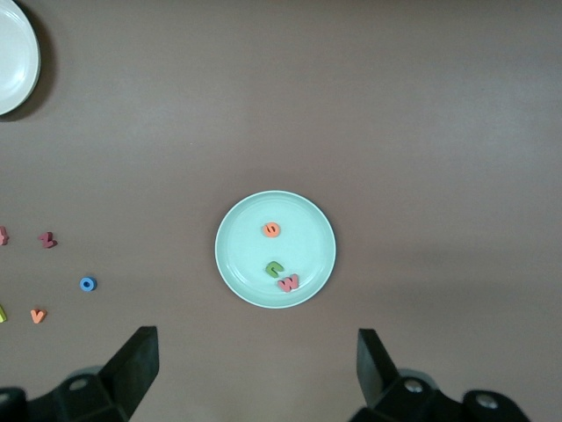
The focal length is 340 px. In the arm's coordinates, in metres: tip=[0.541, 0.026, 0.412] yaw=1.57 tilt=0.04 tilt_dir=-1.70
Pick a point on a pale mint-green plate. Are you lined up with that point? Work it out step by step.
Pale mint-green plate: pixel (238, 238)
Going straight down, the gripper lands at: (284, 221)
Gap right in the image ≈ -0.077 m
Gap up in the image ≈ -0.030 m
Image right, in the arm's axes = (cos(yaw), sin(yaw)) = (cos(1.57), sin(1.57)) = (0.001, 1.000)
Image up, in the arm's axes = (-sin(yaw), cos(yaw)) = (-1.000, 0.001)
Move = gap right · image right + gap up · image up = -0.077 · (0.001, 1.000) + (-0.030) · (-1.000, 0.001) = (0.030, -0.077) m
Goal = tip + move = (0.541, 0.026) + (0.030, -0.077) = (0.571, -0.051) m
Length of the move = √(0.030² + (-0.077)²) = 0.083 m
Lined up (within 0.02 m)? 0.083 ≥ 0.02, so no
